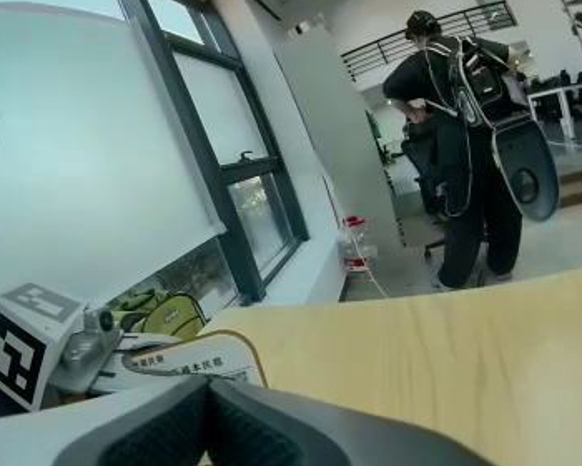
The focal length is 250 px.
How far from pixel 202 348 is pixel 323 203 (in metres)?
1.81

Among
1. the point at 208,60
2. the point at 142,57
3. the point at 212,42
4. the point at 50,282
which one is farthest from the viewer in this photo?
the point at 212,42

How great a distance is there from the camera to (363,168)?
5.825 feet

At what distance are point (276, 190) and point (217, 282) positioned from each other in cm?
102.4

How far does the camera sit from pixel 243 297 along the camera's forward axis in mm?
1201

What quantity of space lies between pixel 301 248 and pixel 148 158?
1229 millimetres

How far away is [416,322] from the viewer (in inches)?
11.83

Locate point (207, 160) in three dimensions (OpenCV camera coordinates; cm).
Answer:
(-37.5, -34.4, 110.5)

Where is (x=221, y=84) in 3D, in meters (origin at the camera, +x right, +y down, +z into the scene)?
(-0.411, -1.022, 1.548)

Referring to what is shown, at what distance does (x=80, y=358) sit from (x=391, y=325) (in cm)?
32.9

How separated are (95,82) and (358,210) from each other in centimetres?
171.5

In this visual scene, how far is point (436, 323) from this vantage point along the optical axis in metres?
0.29

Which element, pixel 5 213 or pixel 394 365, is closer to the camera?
pixel 394 365

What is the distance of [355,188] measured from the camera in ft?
5.99

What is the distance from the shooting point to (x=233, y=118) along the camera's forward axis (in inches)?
61.80

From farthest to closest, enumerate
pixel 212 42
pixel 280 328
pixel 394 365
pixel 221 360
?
pixel 212 42, pixel 280 328, pixel 394 365, pixel 221 360

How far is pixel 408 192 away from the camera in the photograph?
2830 millimetres

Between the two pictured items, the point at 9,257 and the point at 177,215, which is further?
the point at 177,215

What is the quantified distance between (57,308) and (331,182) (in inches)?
72.59

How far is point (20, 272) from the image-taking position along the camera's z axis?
1.292 ft

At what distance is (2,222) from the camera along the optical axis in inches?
14.52

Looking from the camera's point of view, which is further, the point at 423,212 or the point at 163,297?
the point at 423,212

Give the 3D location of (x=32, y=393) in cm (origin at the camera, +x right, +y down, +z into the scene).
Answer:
(-15.5, 10.3, 8.3)
